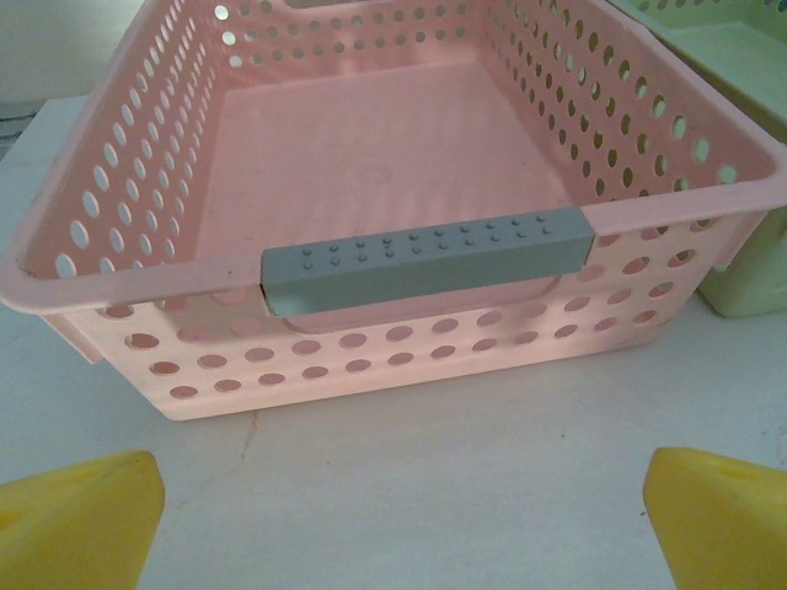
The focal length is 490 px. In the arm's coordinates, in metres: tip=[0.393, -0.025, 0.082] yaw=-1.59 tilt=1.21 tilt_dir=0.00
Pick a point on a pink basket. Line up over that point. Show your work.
Pink basket: pixel (394, 197)
Where the gripper would land: (413, 571)
Gap right in the picture: about -0.005 m
Gap up in the picture: about 0.175 m
Picture right, in the arm's axes = (cos(yaw), sin(yaw)) = (cos(-1.59), sin(-1.59)) = (-0.019, -1.000)
Picture up, in the arm's axes = (-sin(yaw), cos(yaw)) = (1.000, -0.019)
Move = gap right * picture right + gap up * picture up = -0.005 * (-0.019, -1.000) + 0.175 * (1.000, -0.019) = (0.175, 0.002) m
Goal = tip + move = (0.393, -0.025) + (0.175, 0.002) = (0.568, -0.023) m
Distance to move = sqrt(0.175^2 + 0.002^2) = 0.175 m
Lined up to begin with (within 0.02 m)? 0.175 >= 0.02, so no
